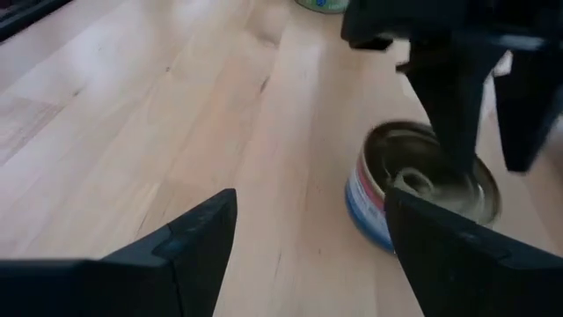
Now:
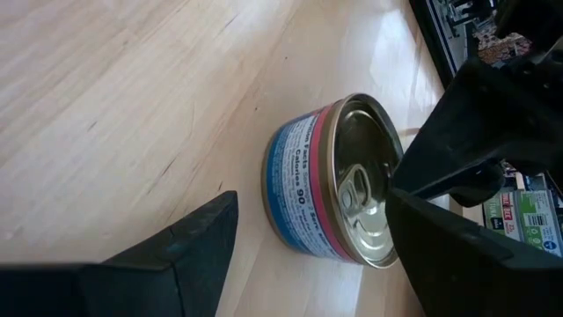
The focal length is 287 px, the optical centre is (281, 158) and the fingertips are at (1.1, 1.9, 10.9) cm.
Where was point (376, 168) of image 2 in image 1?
[434, 163]
